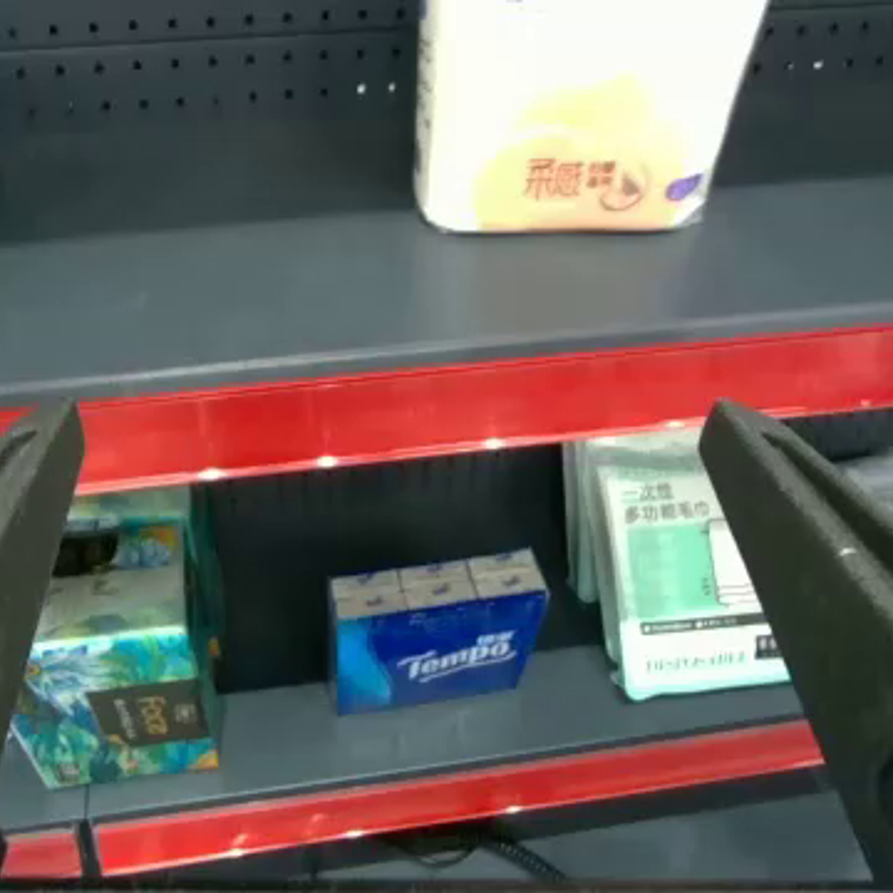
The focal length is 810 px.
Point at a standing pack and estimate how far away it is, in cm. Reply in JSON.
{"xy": [584, 115], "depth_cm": 38.3}
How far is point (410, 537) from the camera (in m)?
0.79
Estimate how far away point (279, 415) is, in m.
0.34
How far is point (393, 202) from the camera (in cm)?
46.0
